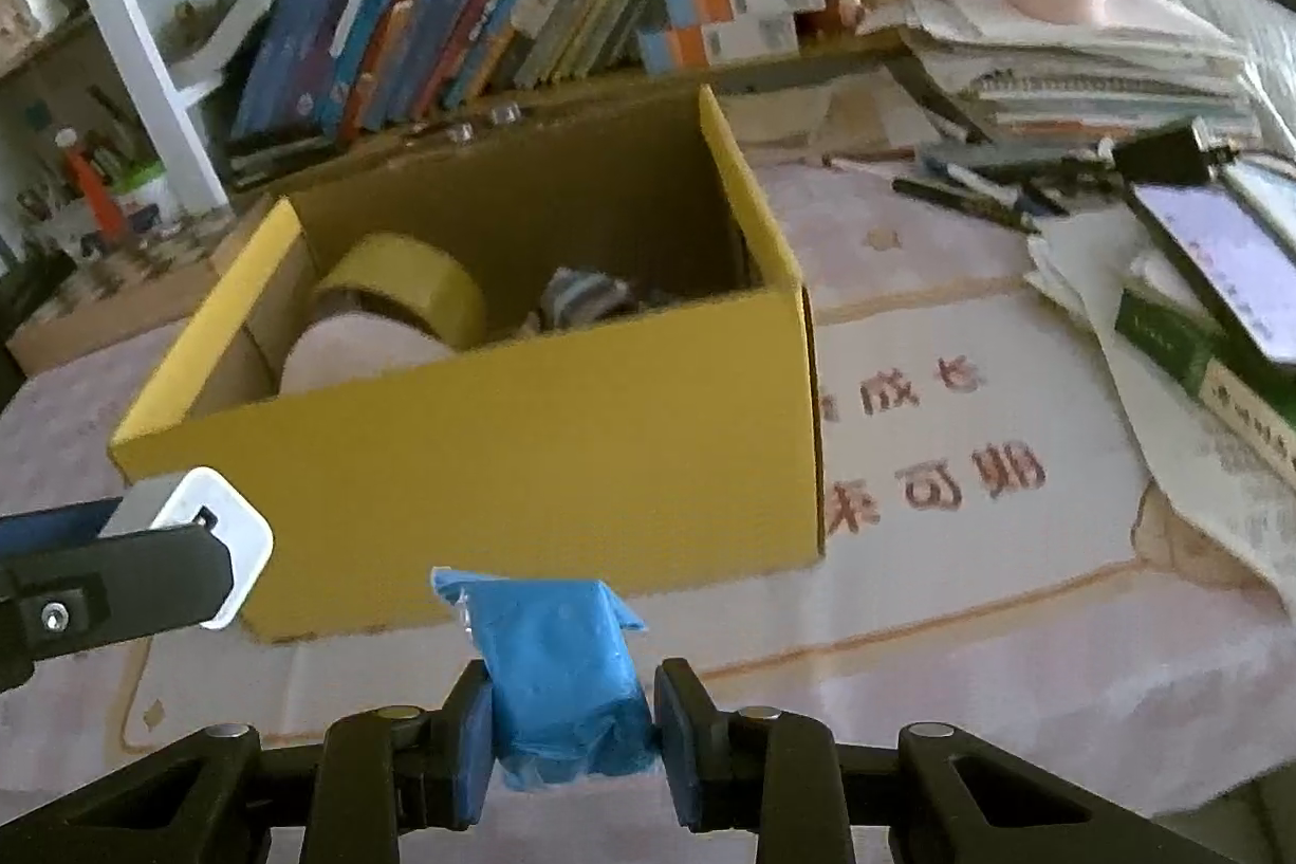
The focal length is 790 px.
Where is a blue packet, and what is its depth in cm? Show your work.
Location: (562, 668)
Edge pixels: (534, 579), (565, 783)
Size in the image = sqrt((565 - 534)**2 + (783 - 579)**2) = 206 px
Real size ~ 3.6 cm
Distance = focal length * real size / size in the image = 790 * 3.6 / 206 = 13.8 cm
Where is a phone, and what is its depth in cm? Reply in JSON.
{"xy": [1244, 277], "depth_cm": 25.2}
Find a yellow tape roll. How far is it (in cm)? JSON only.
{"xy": [404, 282], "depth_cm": 36.7}
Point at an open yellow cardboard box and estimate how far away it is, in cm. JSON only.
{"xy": [515, 446], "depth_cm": 23.9}
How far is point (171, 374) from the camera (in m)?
0.279
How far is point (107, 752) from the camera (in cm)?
29.3
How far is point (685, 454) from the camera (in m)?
0.241
